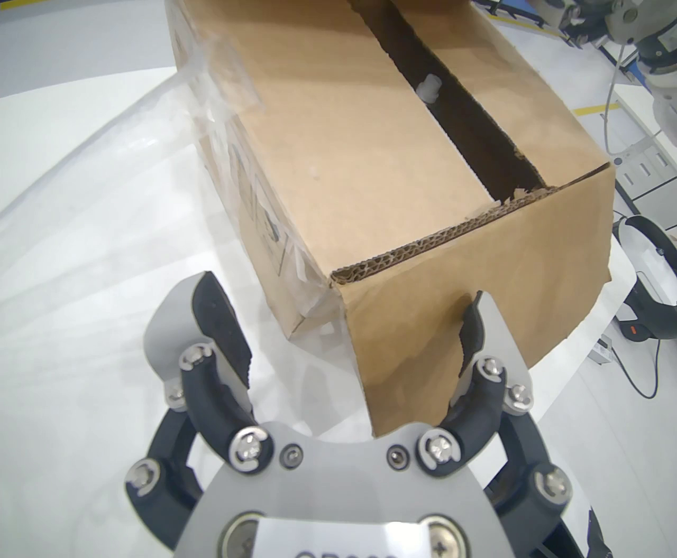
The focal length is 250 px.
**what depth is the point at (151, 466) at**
6 cm.

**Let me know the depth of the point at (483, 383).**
8 cm.

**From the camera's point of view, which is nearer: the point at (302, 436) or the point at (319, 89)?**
The point at (302, 436).

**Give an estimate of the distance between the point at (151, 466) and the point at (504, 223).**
17 cm.

